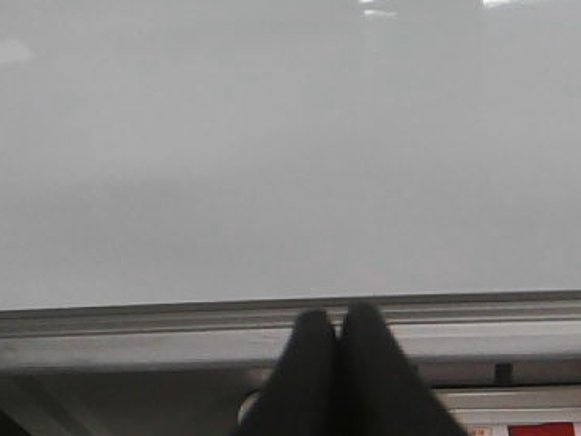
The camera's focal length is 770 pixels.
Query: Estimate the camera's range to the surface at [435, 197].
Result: 21.5 centimetres
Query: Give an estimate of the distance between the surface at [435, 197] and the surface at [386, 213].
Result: 1.4 centimetres
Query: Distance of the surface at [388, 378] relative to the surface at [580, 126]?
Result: 13.7 centimetres
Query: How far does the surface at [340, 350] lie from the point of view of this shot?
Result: 10.0 centimetres
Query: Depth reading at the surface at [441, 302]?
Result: 21.7 centimetres
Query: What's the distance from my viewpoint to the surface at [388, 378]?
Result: 9.2 centimetres
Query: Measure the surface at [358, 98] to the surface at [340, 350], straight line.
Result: 12.4 centimetres
